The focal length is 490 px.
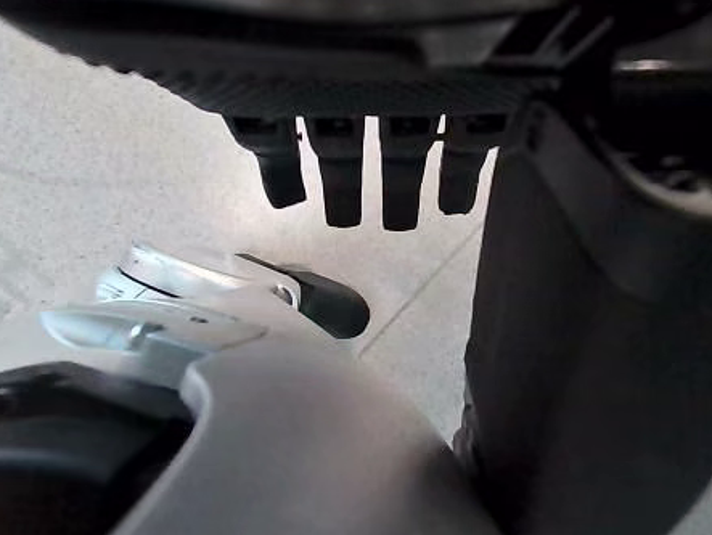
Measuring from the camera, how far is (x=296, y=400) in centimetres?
9.1

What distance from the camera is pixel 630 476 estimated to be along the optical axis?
0.192 feet

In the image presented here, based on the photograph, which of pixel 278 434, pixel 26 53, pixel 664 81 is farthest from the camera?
pixel 26 53

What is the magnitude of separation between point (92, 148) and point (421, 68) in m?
0.646

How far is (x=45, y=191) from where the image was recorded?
60.5 cm

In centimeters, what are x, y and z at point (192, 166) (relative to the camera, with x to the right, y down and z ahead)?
(-19.7, -12.2, 60.7)

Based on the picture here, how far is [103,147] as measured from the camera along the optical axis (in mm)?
604

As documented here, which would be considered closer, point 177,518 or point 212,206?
point 177,518

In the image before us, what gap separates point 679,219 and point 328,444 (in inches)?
2.45

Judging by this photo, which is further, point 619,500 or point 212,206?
point 212,206

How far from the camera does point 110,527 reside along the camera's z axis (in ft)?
0.231

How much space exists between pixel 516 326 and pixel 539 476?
21mm

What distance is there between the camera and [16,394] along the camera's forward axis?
0.098 metres

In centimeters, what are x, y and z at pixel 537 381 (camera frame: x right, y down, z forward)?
(2.3, 1.4, 5.9)

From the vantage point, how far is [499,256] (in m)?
0.065

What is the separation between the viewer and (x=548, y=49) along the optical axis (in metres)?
0.051

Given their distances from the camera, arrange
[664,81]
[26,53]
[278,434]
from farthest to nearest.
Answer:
1. [26,53]
2. [278,434]
3. [664,81]

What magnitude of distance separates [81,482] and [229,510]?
2.5 centimetres

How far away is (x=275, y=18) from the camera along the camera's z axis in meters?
0.052

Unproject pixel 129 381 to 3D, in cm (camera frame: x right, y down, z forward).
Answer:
(-5.4, 2.7, 11.9)

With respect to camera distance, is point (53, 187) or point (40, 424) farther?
point (53, 187)

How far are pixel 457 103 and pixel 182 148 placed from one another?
0.597 meters

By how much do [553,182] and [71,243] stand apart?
0.665 m
